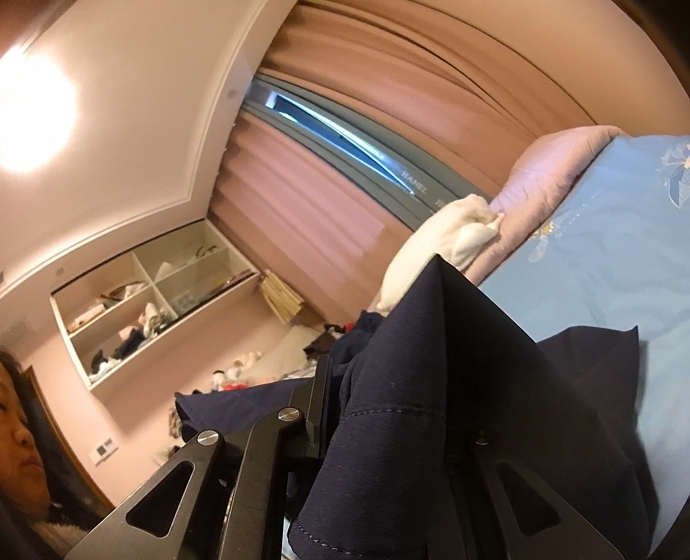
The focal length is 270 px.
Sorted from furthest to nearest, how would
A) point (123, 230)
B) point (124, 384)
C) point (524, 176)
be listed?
1. point (123, 230)
2. point (124, 384)
3. point (524, 176)

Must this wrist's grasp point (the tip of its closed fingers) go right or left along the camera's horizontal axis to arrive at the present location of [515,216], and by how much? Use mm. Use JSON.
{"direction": "right", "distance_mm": 448}

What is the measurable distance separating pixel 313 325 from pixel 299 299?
29.9 cm

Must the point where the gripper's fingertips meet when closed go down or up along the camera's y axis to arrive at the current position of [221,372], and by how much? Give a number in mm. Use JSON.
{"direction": "down", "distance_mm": 458}

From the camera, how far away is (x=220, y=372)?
5.134 feet

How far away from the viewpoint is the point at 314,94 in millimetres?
1247

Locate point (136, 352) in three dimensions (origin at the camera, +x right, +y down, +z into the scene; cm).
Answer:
(-118.9, 31.2, 114.5)

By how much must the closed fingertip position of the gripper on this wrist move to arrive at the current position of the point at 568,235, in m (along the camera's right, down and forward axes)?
(0.422, -0.154, 0.234)

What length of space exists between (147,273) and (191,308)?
426mm

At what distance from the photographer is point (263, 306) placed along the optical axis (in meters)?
2.06

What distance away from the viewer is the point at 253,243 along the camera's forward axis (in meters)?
1.96

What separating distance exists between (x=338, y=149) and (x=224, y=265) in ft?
4.20

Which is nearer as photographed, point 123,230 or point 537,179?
point 537,179

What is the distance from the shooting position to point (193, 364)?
1.52 metres

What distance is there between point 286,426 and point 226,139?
6.910ft

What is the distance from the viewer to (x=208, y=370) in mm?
1550

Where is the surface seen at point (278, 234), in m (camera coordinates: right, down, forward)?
(-0.481, -0.451, 1.828)

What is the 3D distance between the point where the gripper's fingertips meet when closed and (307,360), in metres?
1.52

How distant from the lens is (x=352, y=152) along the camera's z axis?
134.2 cm

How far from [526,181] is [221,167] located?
2.10 meters

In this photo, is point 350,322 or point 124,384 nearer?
point 124,384

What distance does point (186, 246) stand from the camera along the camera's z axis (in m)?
1.89

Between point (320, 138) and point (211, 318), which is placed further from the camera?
point (211, 318)

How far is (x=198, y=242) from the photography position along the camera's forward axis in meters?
1.98

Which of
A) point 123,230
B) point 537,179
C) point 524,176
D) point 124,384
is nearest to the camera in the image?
point 537,179

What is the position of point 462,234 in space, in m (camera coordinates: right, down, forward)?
(0.316, -0.171, 0.655)

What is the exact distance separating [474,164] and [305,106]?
1.06 m
